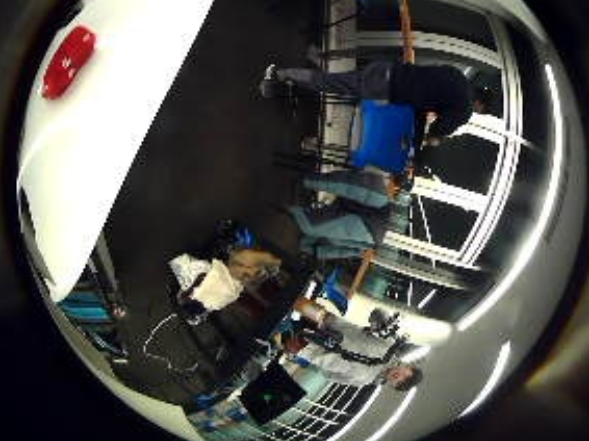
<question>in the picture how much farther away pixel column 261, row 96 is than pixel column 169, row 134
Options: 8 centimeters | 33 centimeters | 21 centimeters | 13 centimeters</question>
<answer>33 centimeters</answer>
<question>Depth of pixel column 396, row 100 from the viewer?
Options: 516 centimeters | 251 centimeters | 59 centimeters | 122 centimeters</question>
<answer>59 centimeters</answer>
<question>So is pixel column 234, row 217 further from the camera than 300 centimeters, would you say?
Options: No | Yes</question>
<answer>No</answer>
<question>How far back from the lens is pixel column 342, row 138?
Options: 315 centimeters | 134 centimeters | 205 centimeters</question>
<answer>205 centimeters</answer>
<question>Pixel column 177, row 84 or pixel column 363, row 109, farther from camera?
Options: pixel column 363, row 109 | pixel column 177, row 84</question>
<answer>pixel column 363, row 109</answer>
